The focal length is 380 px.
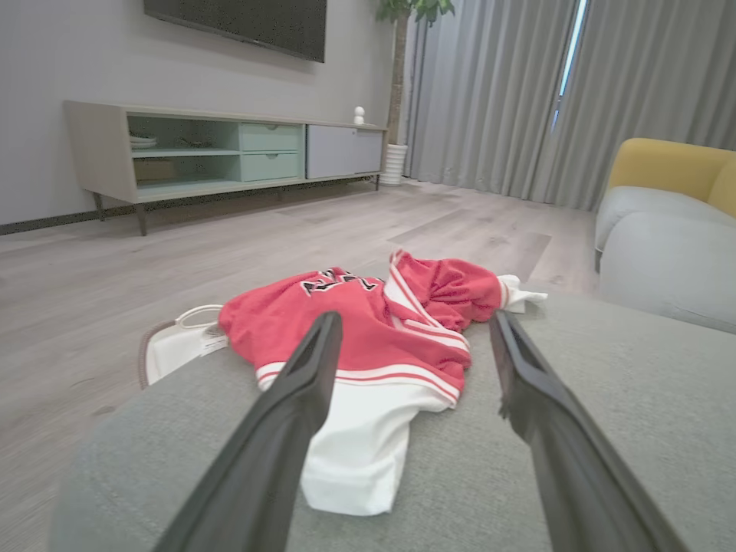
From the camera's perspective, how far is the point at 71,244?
1538 mm

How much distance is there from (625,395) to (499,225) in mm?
2303

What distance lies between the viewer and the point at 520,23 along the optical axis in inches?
126.06

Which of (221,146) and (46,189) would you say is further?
(221,146)

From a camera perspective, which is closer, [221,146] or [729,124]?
[221,146]

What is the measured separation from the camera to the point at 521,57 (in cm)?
326.5

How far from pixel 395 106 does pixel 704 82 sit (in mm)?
2473

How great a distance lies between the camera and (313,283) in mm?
370

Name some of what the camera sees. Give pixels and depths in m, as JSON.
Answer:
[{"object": "low media cabinet", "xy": [221, 149], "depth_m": 1.936}]

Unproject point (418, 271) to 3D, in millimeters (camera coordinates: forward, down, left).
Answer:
(388, -5, -53)

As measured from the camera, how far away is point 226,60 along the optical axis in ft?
7.05

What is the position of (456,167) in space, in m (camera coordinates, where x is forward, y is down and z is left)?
(3.810, -1.112, -0.908)

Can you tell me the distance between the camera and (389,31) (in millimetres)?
3275

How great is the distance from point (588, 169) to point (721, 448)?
3624 millimetres

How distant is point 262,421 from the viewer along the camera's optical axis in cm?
7.0

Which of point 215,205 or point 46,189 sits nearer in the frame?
point 46,189

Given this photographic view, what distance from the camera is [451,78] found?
11.883 feet

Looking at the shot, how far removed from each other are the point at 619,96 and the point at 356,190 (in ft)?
7.72
